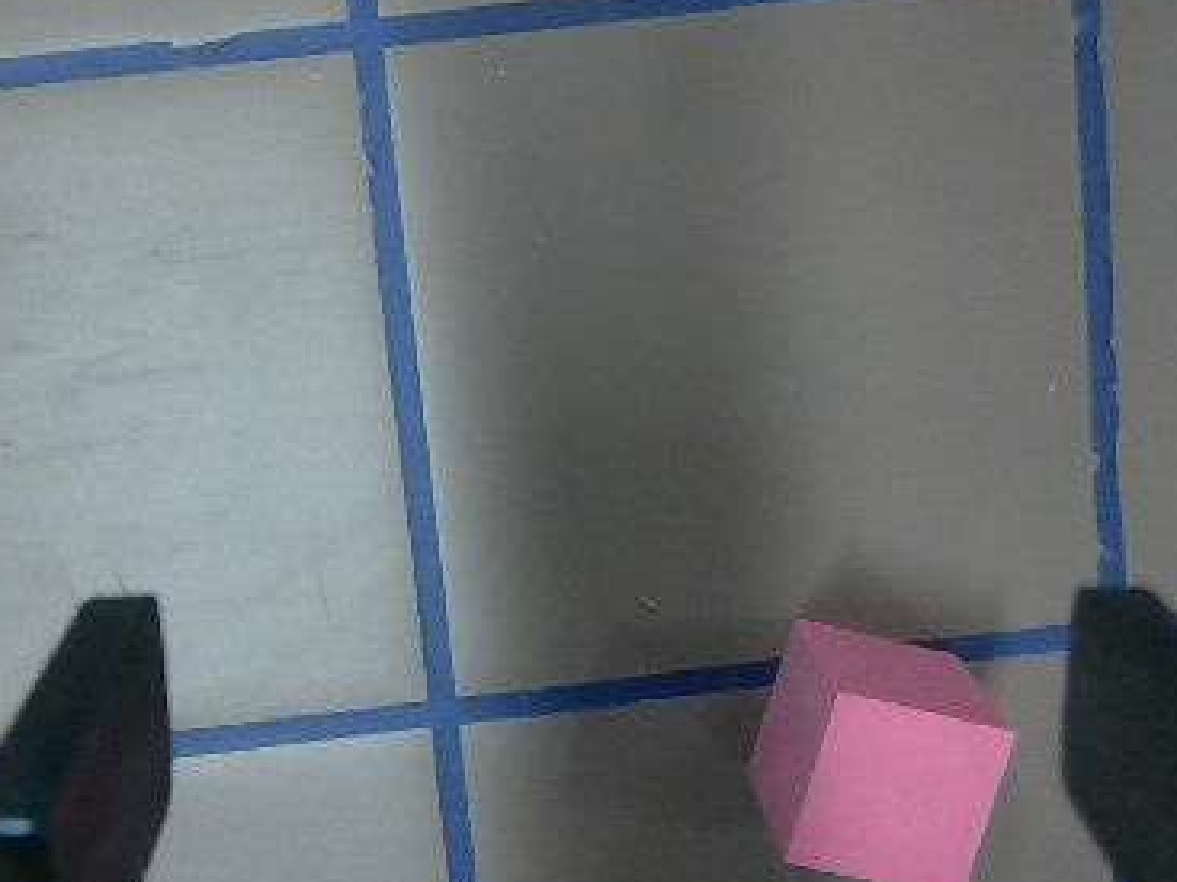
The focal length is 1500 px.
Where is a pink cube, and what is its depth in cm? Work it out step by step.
Pixel: (883, 745)
Edges: (764, 727), (995, 796)
Apparent span = √((995 − 764)² + (796 − 727)²) = 241 px
True span ≈ 7.8 cm
Depth = focal length × true span / apparent span = 1500 × 7.8 / 241 = 48.5 cm
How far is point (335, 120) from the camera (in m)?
0.497
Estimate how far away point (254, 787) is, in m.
0.530
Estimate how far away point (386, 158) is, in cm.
50.0
